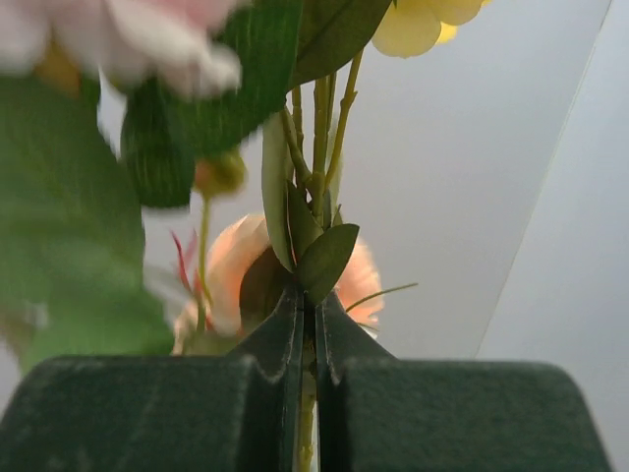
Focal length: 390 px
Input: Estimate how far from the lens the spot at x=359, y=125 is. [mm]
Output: Maybe 460 mm.
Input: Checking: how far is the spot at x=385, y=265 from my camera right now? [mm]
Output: Estimated at 502 mm.
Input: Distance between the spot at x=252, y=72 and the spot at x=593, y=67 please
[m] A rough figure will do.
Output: About 0.53 m apart.
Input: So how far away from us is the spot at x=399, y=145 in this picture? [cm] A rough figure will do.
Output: Maybe 47 cm.
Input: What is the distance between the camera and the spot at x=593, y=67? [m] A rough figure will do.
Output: 0.46 m or so.
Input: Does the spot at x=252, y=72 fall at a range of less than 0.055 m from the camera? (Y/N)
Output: N
